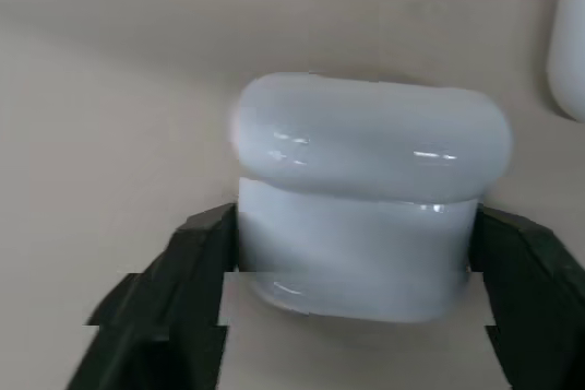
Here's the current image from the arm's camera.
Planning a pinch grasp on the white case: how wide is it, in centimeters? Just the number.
4.9

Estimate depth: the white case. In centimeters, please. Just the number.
8.5

